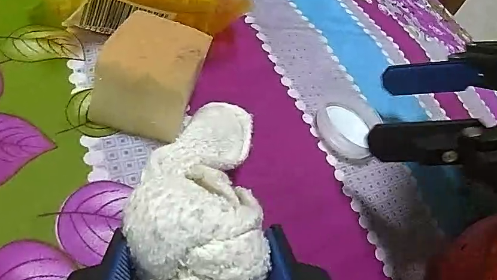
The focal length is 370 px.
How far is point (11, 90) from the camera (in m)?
0.15
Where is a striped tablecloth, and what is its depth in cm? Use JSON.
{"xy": [15, 24], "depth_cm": 16.9}
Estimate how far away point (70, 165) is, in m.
0.14
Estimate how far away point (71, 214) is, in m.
0.12
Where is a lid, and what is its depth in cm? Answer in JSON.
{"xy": [347, 129], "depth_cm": 19.0}
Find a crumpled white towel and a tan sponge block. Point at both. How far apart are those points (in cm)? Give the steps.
Crumpled white towel: at (196, 215), depth ≈ 9.7 cm
Tan sponge block: at (152, 75), depth ≈ 13.4 cm
Gap in the image plane ≈ 4.8 cm
Depth gap = 13.4 − 9.7 = 3.7 cm
Total distance = √(gap in the image plane² + depth gap²) = √(4.8² + 3.7²) = 6.1 cm
